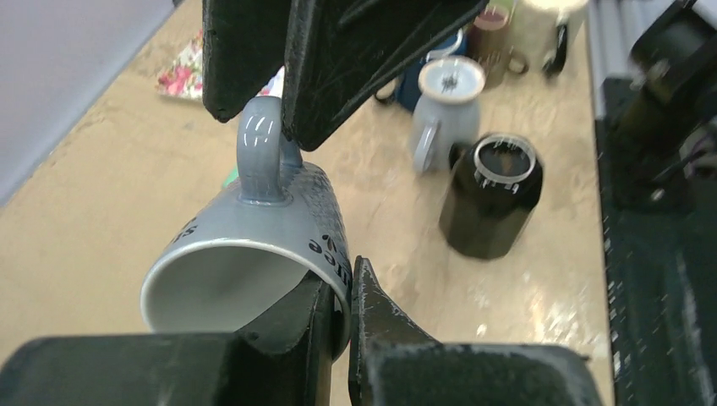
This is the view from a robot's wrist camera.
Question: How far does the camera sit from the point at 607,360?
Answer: 307 millimetres, roughly.

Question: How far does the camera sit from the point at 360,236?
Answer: 391 millimetres, roughly.

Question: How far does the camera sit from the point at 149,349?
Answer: 33 millimetres, roughly.

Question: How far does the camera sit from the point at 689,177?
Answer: 372 millimetres, roughly.

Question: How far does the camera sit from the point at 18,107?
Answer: 488 millimetres, roughly.

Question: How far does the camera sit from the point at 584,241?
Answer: 363 millimetres, roughly.

